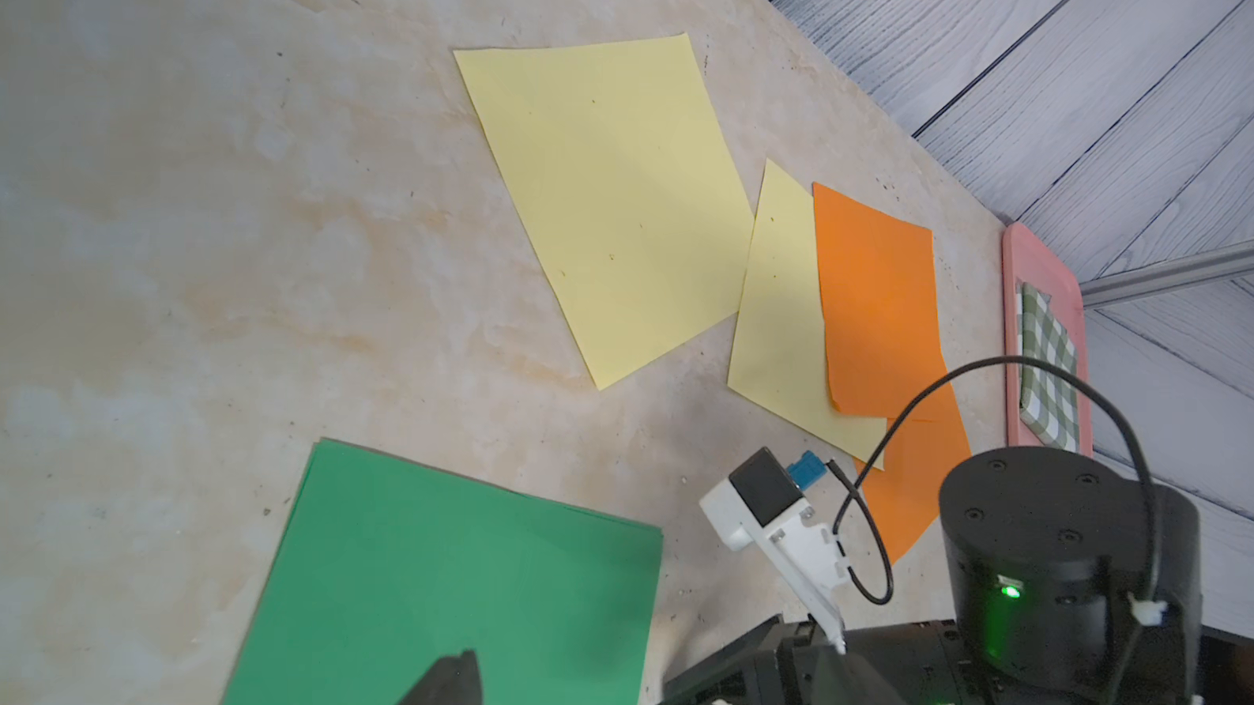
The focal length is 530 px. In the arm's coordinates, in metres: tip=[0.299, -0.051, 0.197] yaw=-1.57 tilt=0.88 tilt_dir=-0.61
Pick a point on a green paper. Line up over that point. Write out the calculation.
Green paper: pixel (423, 564)
Spot straight below the gripper: (406, 562)
Error right in the picture ≈ 0.008 m
Error up in the picture ≈ -0.002 m
Picture right, in the arm's axes = (cos(yaw), sin(yaw)) = (cos(-1.57), sin(-1.57)) = (0.001, -1.000)
Picture up, in the arm's axes = (-sin(yaw), cos(yaw)) = (1.000, 0.001)
Move = error right × picture right + error up × picture up = 0.008 × (0.001, -1.000) + (-0.002) × (1.000, 0.001) = (-0.002, -0.008) m
Target = tip + move = (0.299, -0.051) + (-0.002, -0.008) = (0.297, -0.059) m
Length of the move = √((-0.002)² + (-0.008)²) = 0.008 m
Lined up before the move (within 0.02 m)? 0.008 < 0.02, so yes
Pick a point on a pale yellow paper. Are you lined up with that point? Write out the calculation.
Pale yellow paper: pixel (602, 133)
Spot straight below the gripper: (406, 562)
Error right in the picture ≈ 0.097 m
Error up in the picture ≈ 0.238 m
Picture right, in the arm's axes = (cos(yaw), sin(yaw)) = (cos(-1.57), sin(-1.57)) = (0.001, -1.000)
Picture up, in the arm's axes = (-sin(yaw), cos(yaw)) = (1.000, 0.001)
Move = error right × picture right + error up × picture up = 0.097 × (0.001, -1.000) + 0.238 × (1.000, 0.001) = (0.238, -0.097) m
Target = tip + move = (0.299, -0.051) + (0.238, -0.097) = (0.537, -0.148) m
Length of the move = √(0.238² + (-0.097)²) = 0.257 m
Lined up (within 0.02 m)? 0.257 ≥ 0.02, so no
